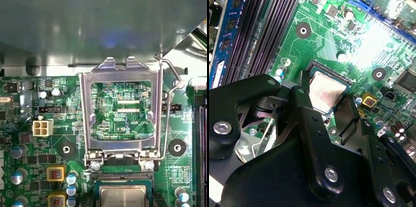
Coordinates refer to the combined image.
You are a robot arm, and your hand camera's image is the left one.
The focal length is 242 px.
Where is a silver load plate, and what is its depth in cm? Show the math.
Location: (121, 71)
Opposite edges: (82, 112), (161, 107)
Size in the image = sqrt((161 - 82)**2 + (112 - 107)**2) = 79 px
Actual size ~ 4.9 cm
Depth = focal length * actual size / size in the image = 242 * 4.9 / 79 = 15.0 cm
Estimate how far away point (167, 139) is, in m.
0.165
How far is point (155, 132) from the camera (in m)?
0.159
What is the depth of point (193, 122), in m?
0.165
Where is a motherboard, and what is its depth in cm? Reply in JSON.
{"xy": [6, 140], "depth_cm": 16.3}
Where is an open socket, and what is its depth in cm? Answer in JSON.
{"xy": [123, 176], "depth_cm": 15.9}
